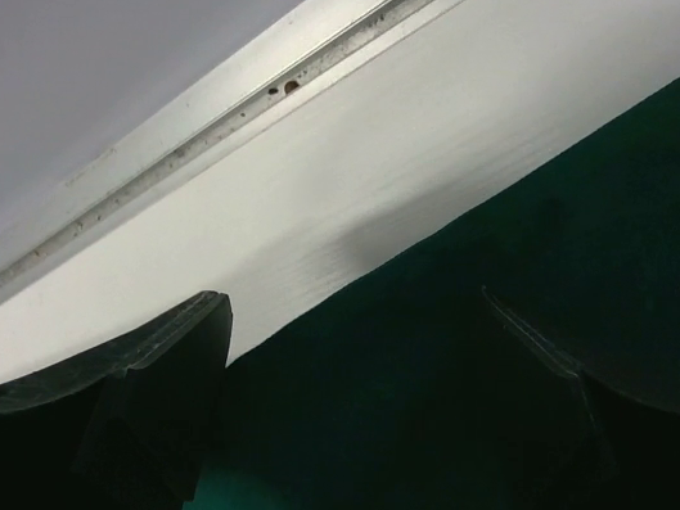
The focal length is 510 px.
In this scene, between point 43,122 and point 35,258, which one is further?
point 35,258

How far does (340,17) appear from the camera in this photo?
0.190 metres

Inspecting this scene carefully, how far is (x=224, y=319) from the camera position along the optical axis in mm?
147

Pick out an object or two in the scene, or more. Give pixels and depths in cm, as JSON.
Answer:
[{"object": "aluminium rail", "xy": [265, 95], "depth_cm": 20.7}]

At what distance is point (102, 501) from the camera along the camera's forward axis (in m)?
0.077

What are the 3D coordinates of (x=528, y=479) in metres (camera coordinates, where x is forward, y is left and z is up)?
(0.104, -0.039, -0.046)

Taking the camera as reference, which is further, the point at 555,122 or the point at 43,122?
the point at 43,122

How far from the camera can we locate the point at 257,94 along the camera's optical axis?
0.209 m

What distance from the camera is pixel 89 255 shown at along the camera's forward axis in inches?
9.58

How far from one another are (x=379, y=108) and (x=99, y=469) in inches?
5.29

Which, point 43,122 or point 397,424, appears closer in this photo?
point 397,424

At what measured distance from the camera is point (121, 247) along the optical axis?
233 millimetres

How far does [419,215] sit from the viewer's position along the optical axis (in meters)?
0.171

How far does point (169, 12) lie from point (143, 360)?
16.0cm

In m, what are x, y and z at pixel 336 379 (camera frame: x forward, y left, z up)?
(0.179, 0.001, -0.044)

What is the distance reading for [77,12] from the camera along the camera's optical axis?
19.8 cm

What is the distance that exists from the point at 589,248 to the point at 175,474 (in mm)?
129

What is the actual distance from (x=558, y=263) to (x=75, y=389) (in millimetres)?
135
